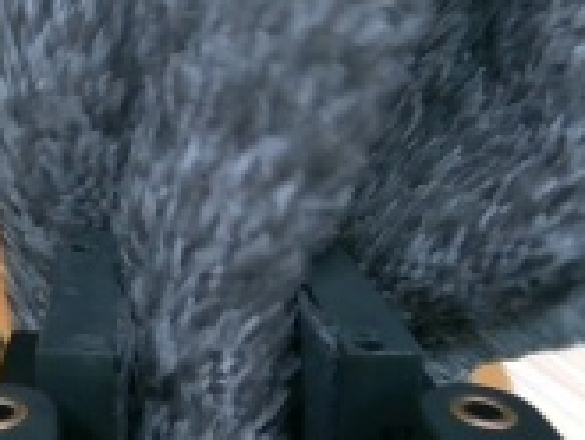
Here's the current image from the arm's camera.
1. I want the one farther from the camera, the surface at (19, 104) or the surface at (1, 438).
surface at (19, 104)
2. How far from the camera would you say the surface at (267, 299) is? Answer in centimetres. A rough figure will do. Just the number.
8
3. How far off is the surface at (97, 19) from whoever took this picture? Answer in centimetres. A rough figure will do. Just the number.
9
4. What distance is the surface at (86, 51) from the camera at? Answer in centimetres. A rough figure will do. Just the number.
9
